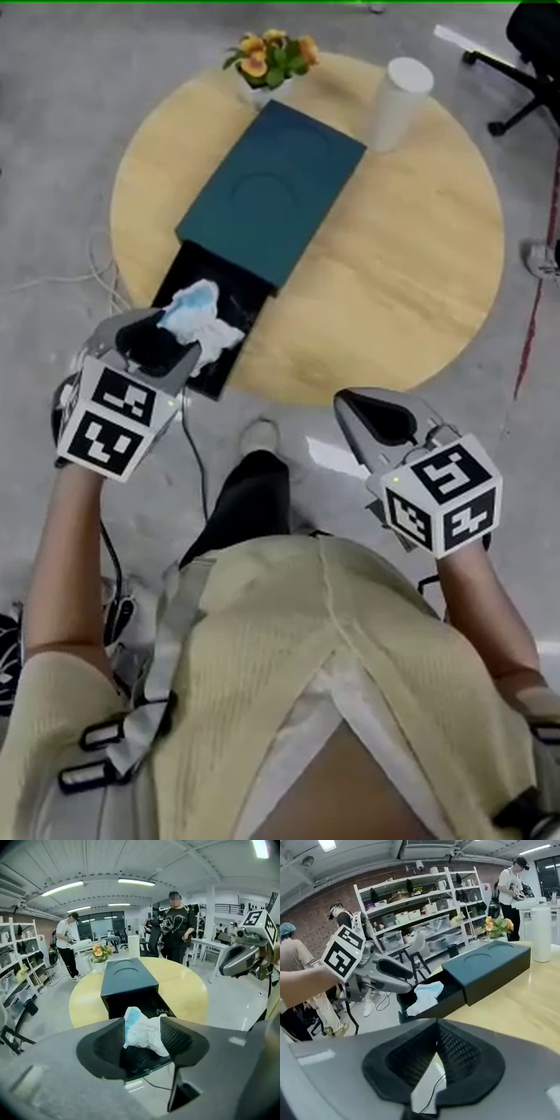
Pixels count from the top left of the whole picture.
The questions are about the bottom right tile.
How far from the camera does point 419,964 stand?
1483 millimetres

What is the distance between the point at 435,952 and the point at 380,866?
2424 mm

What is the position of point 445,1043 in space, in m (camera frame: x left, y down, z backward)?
(-0.021, 0.056, -0.096)

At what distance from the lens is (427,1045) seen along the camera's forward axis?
0.326 ft

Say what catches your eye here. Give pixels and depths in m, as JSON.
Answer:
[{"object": "box", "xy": [486, 964], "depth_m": 0.266}]

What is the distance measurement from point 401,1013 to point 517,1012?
0.267 m

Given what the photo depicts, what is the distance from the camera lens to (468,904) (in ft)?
7.670

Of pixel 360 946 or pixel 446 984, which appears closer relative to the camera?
pixel 360 946

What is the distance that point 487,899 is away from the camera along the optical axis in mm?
2423

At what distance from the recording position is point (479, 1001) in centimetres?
26.3

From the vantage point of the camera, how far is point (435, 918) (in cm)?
226.5

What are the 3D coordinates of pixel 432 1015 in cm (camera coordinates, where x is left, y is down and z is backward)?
(-2.6, 7.9, -26.0)

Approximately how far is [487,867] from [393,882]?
132.23 inches

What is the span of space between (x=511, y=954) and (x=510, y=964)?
0.036m

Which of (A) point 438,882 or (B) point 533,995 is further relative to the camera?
(A) point 438,882

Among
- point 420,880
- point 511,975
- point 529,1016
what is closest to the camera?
point 529,1016

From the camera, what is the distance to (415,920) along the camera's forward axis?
213.4 centimetres

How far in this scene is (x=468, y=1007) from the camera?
0.869 ft
